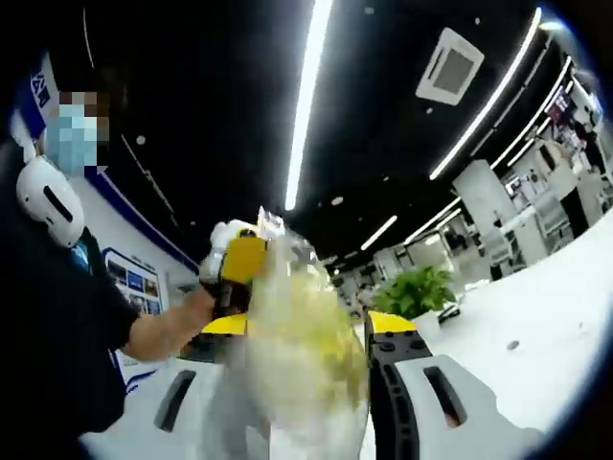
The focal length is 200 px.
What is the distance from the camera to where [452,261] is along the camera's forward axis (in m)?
4.076

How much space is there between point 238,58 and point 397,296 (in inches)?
77.38

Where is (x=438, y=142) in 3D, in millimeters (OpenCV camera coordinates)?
(2194, -1430, 2693)

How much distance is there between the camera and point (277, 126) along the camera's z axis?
6.290 feet

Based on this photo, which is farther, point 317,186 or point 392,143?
point 317,186

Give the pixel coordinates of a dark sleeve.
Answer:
(111, 314)

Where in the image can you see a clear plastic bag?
(302, 358)

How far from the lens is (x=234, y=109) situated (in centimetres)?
161.2

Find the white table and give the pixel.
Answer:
[536,317]

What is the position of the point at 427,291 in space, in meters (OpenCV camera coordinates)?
(0.445, 0.242, 0.634)

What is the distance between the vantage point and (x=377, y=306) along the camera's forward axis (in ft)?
2.642

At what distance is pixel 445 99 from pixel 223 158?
2.803 m

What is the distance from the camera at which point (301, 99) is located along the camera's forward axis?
1558mm

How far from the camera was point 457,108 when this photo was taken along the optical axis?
2.039m

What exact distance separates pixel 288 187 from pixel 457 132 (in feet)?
9.942

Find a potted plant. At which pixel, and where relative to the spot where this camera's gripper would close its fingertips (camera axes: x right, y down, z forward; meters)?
[420,287], offset (0.410, 0.172, 0.522)

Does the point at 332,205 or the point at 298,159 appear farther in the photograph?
the point at 332,205

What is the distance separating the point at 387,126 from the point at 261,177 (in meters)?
1.786

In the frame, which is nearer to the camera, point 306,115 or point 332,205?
point 306,115

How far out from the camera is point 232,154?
2.083 m

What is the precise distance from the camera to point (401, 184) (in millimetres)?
3604
